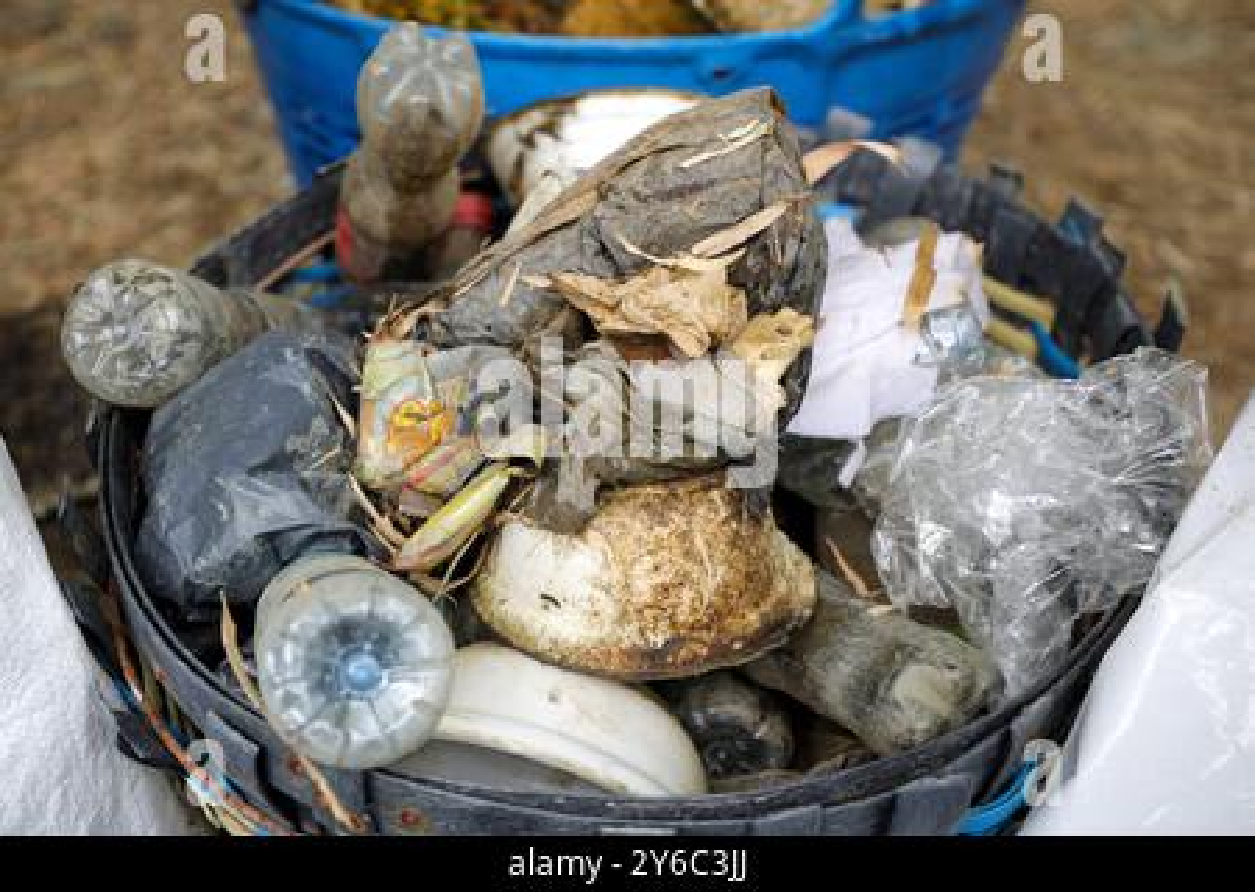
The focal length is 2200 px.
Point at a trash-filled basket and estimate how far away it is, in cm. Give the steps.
Position in the image: (478, 806)
Opposite edges: (118, 714), (1172, 347)
Size in pixels = sqrt((1172 - 118)**2 + (714 - 347)**2) = 1116 px
True size ~ 41.6 cm
Depth = focal length * true size / size in pixels = 2200 * 41.6 / 1116 = 82.0 cm
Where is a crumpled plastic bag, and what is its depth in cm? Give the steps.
Position in the image: (1041, 500)
Opposite edges: (902, 606), (1206, 377)
Size in pixels = sqrt((1206 - 902)**2 + (606 - 377)**2) = 381 px
True size ~ 15.4 cm
Depth = focal length * true size / size in pixels = 2200 * 15.4 / 381 = 88.9 cm
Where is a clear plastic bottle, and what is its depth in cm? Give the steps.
Position in the image: (163, 330)
Opposite edges: (62, 344), (310, 310)
Size in pixels = sqrt((310 - 62)**2 + (344 - 310)**2) = 250 px
True size ~ 9.9 cm
Depth = focal length * true size / size in pixels = 2200 * 9.9 / 250 = 87.1 cm
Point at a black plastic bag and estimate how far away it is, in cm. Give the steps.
Position in the image: (249, 475)
Opposite edges: (179, 606), (324, 338)
Size in pixels = sqrt((324 - 179)**2 + (606 - 338)**2) = 305 px
True size ~ 11.7 cm
Depth = focal length * true size / size in pixels = 2200 * 11.7 / 305 = 84.4 cm
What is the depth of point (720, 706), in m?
0.852
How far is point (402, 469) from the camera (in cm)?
82.1
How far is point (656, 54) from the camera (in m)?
1.092
